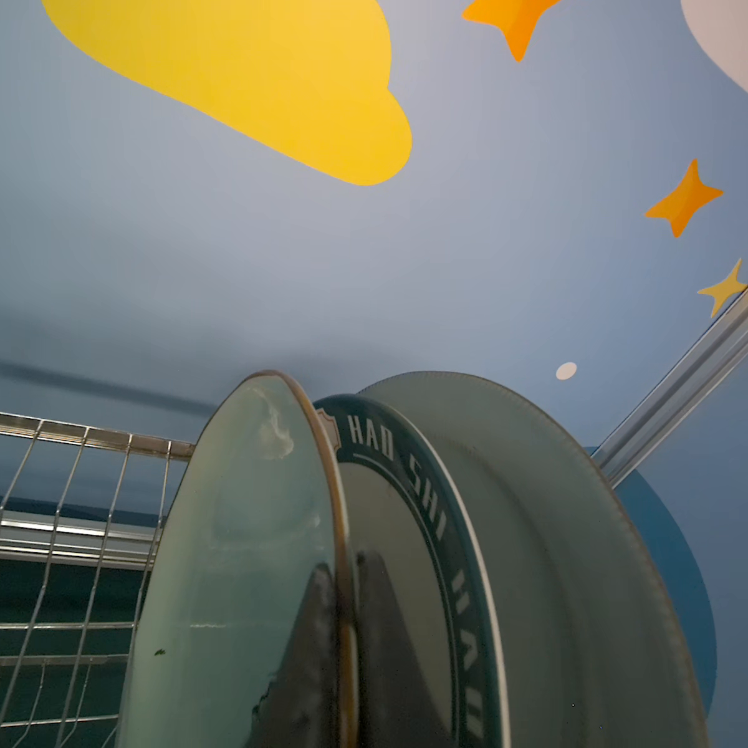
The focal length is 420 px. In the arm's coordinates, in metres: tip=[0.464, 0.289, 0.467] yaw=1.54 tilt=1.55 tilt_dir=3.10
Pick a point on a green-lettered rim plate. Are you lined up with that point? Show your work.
Green-lettered rim plate: pixel (412, 493)
Where the gripper would land if it went straight down: (333, 589)
Gap right in the image ≈ 0.033 m
Gap up in the image ≈ 0.048 m
Image right, in the arm's axes = (cos(yaw), sin(yaw)) = (cos(1.54), sin(1.54)) = (0.031, 1.000)
Image up, in the arm's axes = (-sin(yaw), cos(yaw)) = (-1.000, 0.031)
Move = gap right * image right + gap up * image up = 0.033 * (0.031, 1.000) + 0.048 * (-1.000, 0.031) = (-0.047, 0.034) m
Target = tip + move = (0.464, 0.289) + (-0.047, 0.034) = (0.417, 0.323) m
Distance to move = sqrt((-0.047)^2 + 0.034^2) = 0.058 m
Lined up (within 0.02 m)? 0.058 >= 0.02, so no
